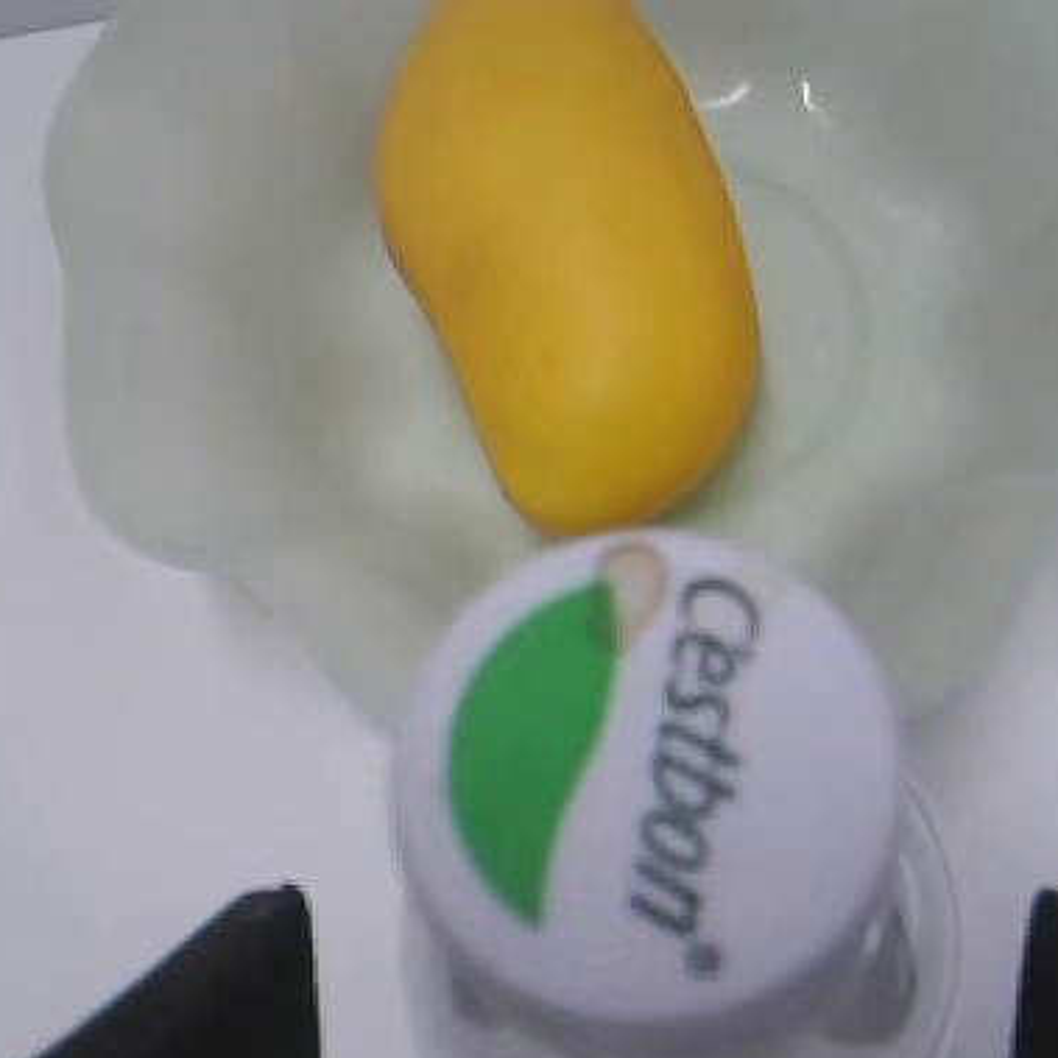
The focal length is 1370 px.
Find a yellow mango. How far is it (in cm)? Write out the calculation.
Pixel: (554, 196)
Edges: (424, 311), (725, 182)
Size in pixels = √((725 − 424)² + (311 − 182)²) = 327 px
Actual size ≈ 5.8 cm
Distance from the camera = focal length × actual size ÷ size in pixels = 1370 × 5.8 ÷ 327 = 24.3 cm
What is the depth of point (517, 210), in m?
0.227
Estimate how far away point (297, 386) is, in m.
0.260
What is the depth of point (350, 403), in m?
0.268
